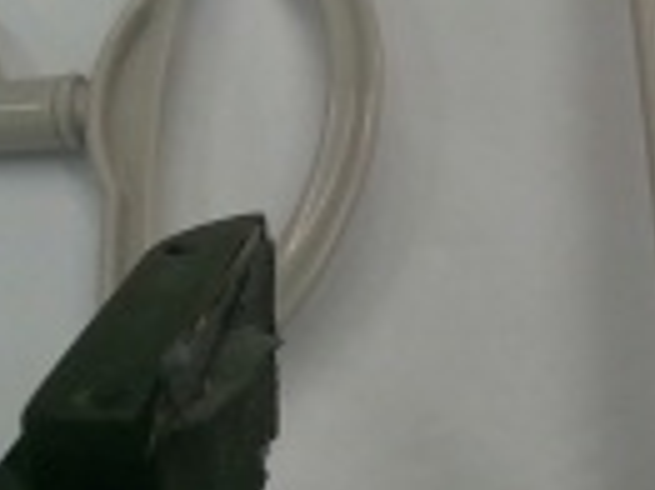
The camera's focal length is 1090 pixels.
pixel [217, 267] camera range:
3.5 in
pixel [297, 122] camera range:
8.1 in
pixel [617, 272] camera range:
7.2 in
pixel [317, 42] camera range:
8.4 in
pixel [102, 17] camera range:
8.7 in
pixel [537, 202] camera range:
7.5 in
